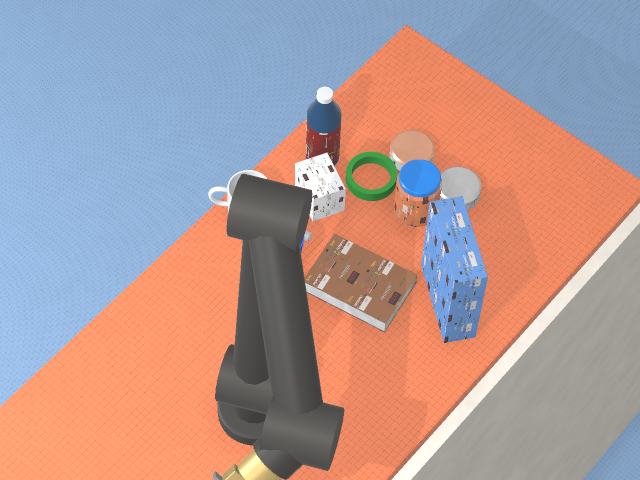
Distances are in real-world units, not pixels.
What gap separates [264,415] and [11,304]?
119.0cm

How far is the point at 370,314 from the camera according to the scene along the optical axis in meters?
3.01

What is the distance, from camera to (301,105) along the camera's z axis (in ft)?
13.75

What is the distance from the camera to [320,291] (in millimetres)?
3038

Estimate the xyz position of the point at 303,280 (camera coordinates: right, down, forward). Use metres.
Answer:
(-0.025, 0.062, 2.557)

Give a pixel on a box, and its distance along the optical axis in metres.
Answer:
(453, 269), 2.846 metres

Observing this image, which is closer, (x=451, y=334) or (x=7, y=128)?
(x=451, y=334)

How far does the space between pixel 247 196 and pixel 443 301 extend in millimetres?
570

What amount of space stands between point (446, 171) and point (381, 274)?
0.26 meters

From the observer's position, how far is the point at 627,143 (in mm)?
4151

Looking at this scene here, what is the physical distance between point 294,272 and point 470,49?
1887 mm

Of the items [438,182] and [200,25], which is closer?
[438,182]

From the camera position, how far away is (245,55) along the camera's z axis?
427.1 centimetres

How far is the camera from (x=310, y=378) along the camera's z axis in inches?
100.39

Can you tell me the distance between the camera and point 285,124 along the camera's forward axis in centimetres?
416.0

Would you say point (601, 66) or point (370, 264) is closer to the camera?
point (370, 264)

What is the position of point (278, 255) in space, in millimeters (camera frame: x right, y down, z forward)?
(-63, 23, 2529)

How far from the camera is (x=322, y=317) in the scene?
9.972ft
